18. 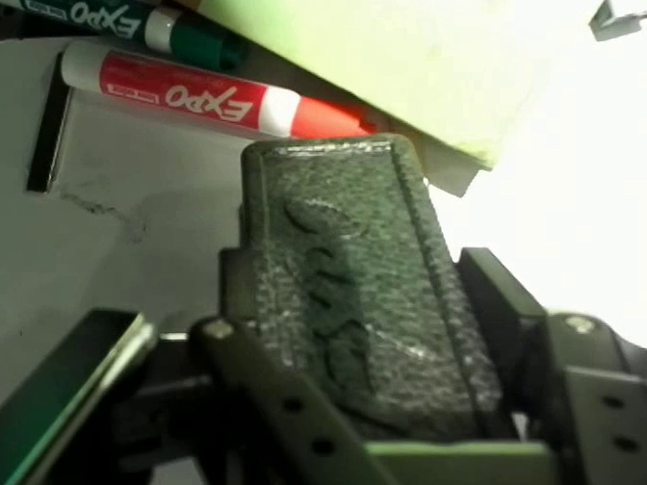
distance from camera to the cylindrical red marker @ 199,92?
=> 0.25 metres
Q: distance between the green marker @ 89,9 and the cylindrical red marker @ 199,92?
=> 0.06 metres
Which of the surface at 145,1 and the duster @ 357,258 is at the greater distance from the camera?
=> the surface at 145,1
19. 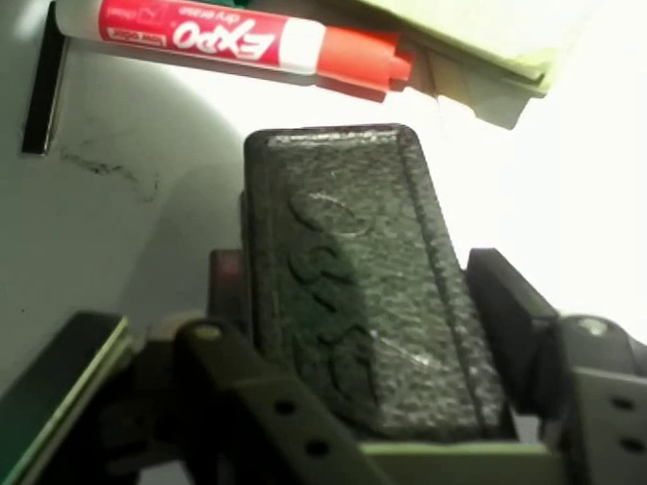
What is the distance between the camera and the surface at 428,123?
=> 0.22 metres
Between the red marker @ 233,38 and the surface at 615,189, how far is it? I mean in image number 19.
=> 0.12 metres
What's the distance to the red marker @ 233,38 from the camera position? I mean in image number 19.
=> 0.22 metres
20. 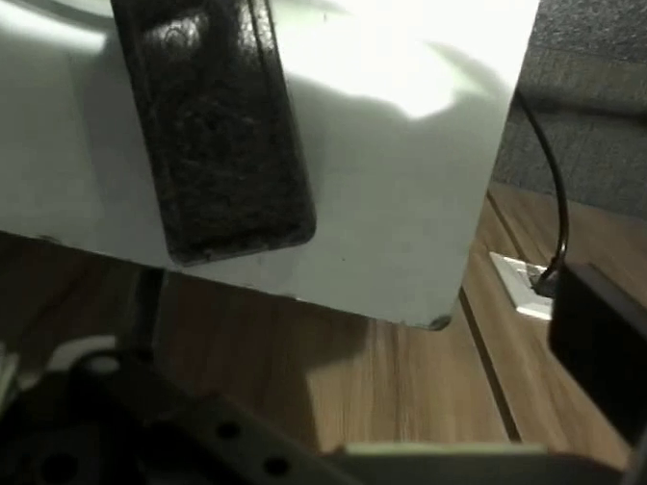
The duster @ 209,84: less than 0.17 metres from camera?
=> no
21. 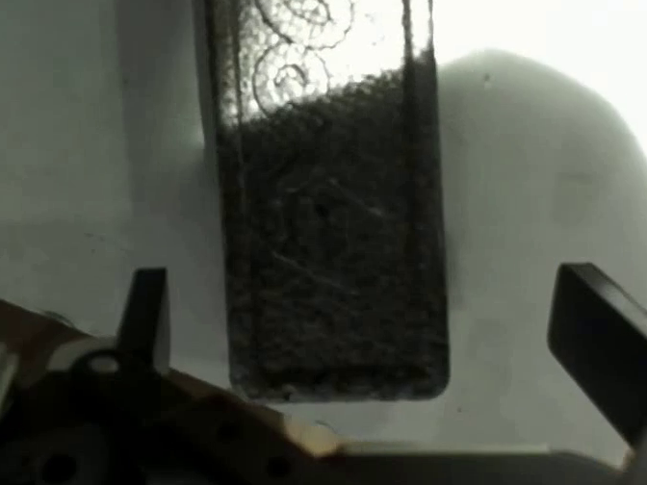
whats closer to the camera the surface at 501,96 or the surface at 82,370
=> the surface at 82,370
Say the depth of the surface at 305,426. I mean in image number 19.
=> 0.09 metres
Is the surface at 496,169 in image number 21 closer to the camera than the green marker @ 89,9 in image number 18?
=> yes
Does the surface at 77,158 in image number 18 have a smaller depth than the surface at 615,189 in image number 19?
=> no
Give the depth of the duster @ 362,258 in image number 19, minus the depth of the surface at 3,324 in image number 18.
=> -0.10 metres
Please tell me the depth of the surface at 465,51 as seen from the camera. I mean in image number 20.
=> 0.24 metres
